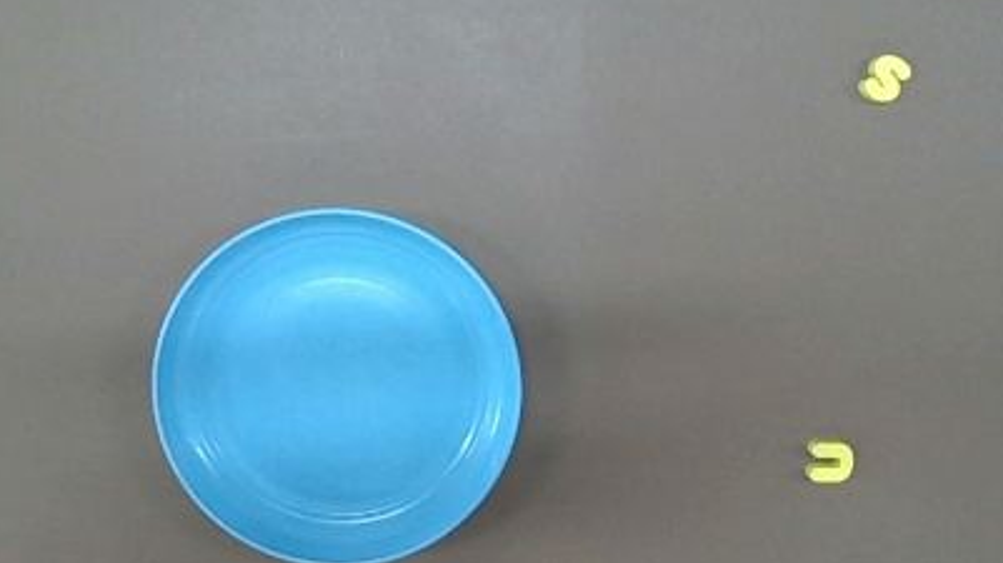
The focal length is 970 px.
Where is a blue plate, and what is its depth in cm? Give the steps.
Position in the image: (333, 359)
Edges: (153, 389), (521, 389)
Span in pixels = 521 - 153 = 368 px
Physical span ~ 19.8 cm
Depth = focal length * physical span / span in pixels = 970 * 19.8 / 368 = 52.2 cm
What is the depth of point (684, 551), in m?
0.56
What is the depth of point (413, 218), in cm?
53.3
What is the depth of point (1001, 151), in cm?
52.7
